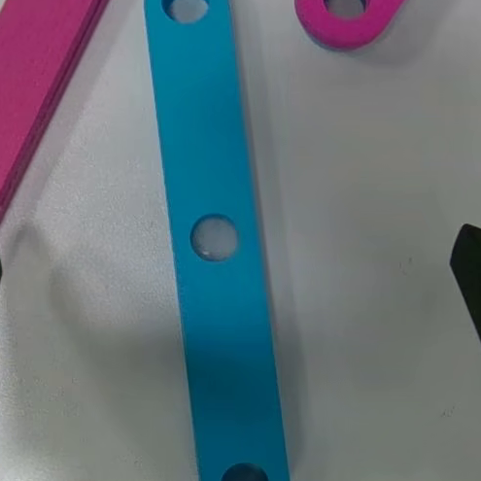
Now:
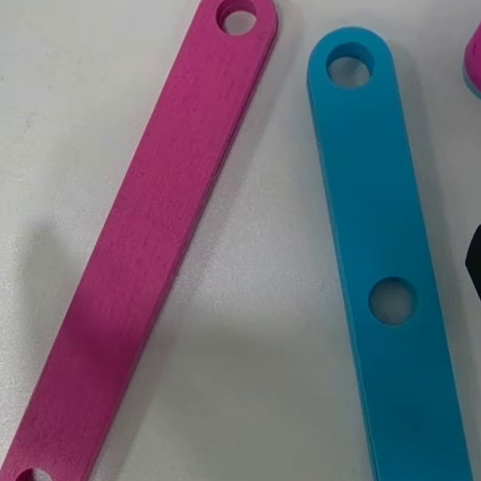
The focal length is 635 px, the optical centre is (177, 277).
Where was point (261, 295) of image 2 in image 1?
[91, 229]
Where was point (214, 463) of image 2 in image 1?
[36, 395]
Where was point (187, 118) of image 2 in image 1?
[20, 44]
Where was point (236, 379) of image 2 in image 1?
[62, 312]
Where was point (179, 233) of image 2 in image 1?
[6, 161]
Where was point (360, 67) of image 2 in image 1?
[199, 3]
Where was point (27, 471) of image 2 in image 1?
out of view
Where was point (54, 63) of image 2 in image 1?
out of view
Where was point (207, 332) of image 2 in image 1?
[35, 264]
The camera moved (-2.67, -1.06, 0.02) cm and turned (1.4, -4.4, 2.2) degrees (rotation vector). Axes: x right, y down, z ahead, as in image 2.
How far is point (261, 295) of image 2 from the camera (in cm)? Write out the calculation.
In image 1: (91, 229)
Lens distortion: small
Corrected for the turn = (91, 229) rotated by (-1.4, 4.4, -2.2) degrees = (139, 247)
Shift in x = 139 − 261 = -122 px
Pixels from centre = 139 − 177 = -38 px
Depth = (focal length × move right − pixels from centre × move ahead) / shift = (635 × (-2.67) − (-38) × 0.02) / (-122) = (-1695.45 − (-0.76)) / (-122) = -1694.69 / (-122) = 13.9 cm
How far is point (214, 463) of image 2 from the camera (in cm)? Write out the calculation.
In image 1: (36, 395)
Lens distortion: small
Corrected for the turn = (36, 395) rotated by (-1.4, 4.4, -2.2) degrees = (91, 414)
Shift in x = 91 − 214 = -123 px
Pixels from centre = 91 − 177 = -86 px
Depth = (focal length × move right − pixels from centre × move ahead) / shift = (635 × (-2.67) − (-86) × 0.02) / (-123) = (-1695.45 − (-1.72)) / (-123) = -1693.73 / (-123) = 13.8 cm
